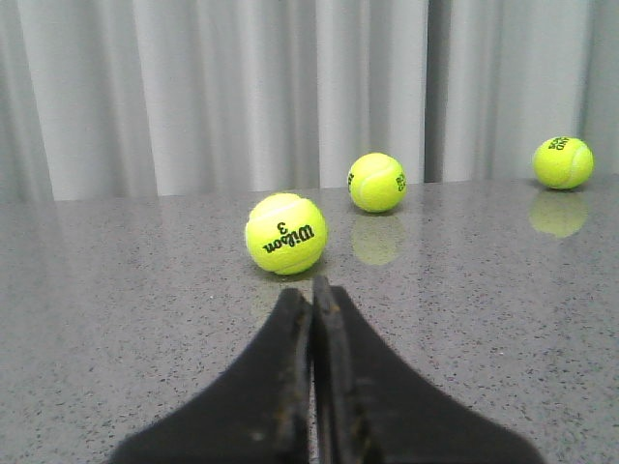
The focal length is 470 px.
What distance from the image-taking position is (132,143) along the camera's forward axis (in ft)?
2.181

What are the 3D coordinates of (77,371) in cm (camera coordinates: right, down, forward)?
(-13.9, 9.6, 28.6)

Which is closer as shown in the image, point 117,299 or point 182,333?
point 182,333

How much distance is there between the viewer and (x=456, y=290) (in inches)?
14.13

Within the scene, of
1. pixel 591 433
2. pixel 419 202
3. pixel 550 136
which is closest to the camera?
pixel 591 433

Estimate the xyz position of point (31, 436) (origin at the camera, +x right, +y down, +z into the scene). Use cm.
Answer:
(-13.8, 11.2, 23.6)

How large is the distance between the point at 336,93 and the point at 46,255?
38.9cm

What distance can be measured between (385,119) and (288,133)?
0.451 feet

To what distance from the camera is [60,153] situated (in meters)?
0.641

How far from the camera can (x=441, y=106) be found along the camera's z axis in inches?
25.88

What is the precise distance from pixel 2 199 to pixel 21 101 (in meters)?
0.144

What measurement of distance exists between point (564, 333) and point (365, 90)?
0.440 meters

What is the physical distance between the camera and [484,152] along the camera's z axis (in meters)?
0.693

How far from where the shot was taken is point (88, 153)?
25.81 inches

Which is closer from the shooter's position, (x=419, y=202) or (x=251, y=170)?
(x=419, y=202)

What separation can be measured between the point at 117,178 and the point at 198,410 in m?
0.675

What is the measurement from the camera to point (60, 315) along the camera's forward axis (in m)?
0.352

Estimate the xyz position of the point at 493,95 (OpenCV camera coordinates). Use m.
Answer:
(0.260, -0.164, 0.678)

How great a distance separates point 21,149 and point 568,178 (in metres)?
0.718

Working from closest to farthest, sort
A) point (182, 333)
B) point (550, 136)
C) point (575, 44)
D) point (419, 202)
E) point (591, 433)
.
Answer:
point (591, 433)
point (182, 333)
point (419, 202)
point (575, 44)
point (550, 136)

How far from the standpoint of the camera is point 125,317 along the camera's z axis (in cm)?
34.4

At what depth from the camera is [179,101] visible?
2.109ft

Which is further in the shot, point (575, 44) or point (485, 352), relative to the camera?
point (575, 44)
